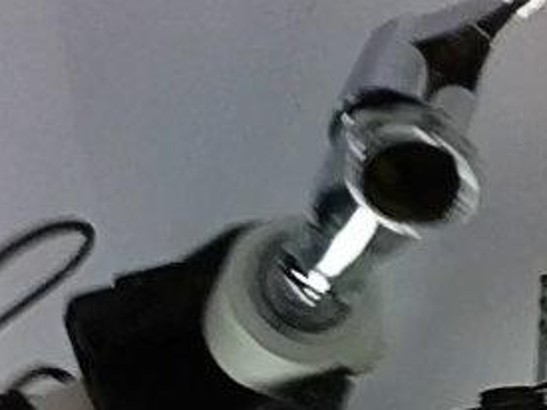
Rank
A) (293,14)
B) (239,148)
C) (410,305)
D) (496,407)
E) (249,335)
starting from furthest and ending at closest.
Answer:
(410,305) > (239,148) > (293,14) > (496,407) > (249,335)

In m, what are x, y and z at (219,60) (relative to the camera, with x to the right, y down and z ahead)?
(-0.049, -0.130, 0.611)

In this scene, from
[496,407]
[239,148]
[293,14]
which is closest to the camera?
[496,407]

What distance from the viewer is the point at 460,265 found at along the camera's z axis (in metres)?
0.669

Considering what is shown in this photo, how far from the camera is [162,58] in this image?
61.2 centimetres

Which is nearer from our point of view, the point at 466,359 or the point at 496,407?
the point at 496,407

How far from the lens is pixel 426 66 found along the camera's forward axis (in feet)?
0.483

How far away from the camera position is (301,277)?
6.01 inches

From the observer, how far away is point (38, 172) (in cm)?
65.3

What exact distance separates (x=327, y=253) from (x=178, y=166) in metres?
0.513

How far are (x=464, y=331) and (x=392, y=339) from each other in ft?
0.252

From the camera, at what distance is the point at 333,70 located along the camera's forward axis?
0.608 meters

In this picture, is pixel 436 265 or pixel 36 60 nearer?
pixel 36 60

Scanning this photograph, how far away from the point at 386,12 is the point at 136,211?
30.2 centimetres

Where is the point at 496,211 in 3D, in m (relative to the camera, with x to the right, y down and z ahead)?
(0.217, 0.005, 0.646)

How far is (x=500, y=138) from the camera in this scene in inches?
24.40

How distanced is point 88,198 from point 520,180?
0.421 metres

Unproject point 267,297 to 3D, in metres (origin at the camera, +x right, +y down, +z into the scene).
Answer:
(-0.001, 0.021, 0.152)

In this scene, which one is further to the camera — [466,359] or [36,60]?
[466,359]

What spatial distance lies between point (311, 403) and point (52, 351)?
614 millimetres

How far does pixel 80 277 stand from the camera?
27.17 inches

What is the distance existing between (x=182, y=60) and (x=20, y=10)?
16.4cm

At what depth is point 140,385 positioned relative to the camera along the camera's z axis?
0.673ft
